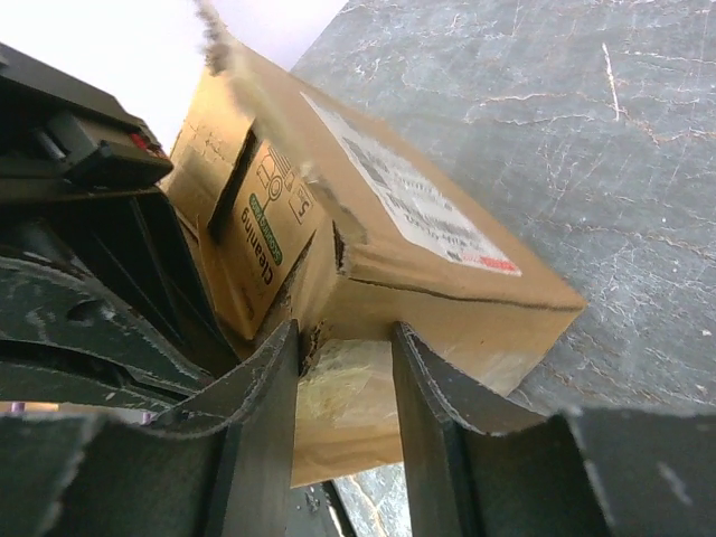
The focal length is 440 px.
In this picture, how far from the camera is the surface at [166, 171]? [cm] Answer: ~13.9 cm.
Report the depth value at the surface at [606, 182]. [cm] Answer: ~25.8 cm.
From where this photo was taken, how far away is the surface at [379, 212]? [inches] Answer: ~6.0 in.
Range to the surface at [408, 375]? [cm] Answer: ~11.1 cm.
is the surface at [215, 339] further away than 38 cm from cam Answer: No.
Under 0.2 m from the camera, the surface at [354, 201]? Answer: Yes.
